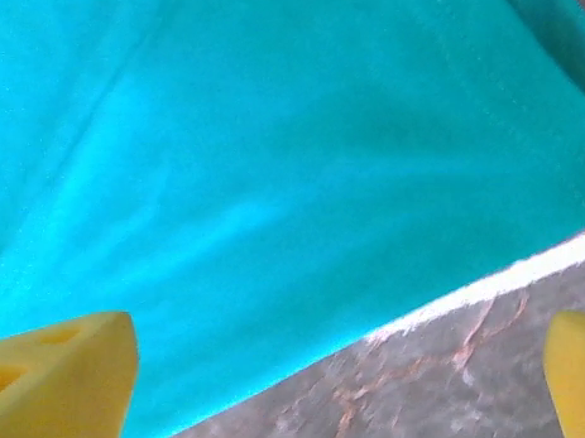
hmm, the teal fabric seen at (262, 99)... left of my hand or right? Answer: left
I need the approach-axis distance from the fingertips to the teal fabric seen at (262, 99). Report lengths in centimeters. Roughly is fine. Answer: 6
